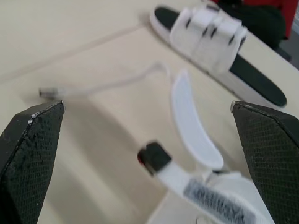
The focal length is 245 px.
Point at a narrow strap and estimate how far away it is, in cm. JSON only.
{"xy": [173, 175], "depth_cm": 14.4}
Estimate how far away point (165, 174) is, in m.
0.146
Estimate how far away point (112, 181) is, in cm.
19.1
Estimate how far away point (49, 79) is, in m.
0.230
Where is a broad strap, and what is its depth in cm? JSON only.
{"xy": [195, 118], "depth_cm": 19.0}
